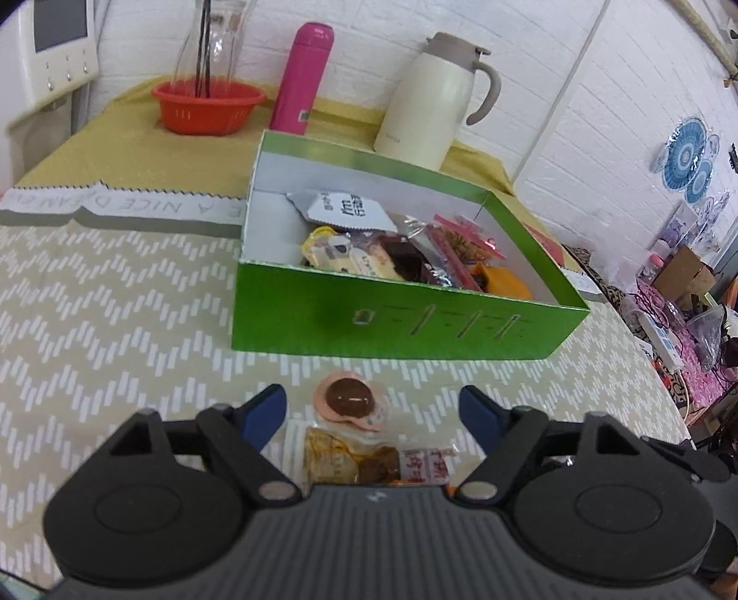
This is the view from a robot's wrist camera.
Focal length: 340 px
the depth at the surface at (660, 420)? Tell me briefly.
Around 31.2 cm.
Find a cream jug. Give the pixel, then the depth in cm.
(433, 101), 48.6 cm
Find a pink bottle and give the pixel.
(302, 78)
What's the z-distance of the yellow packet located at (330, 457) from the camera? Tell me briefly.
Its depth is about 16.2 cm.
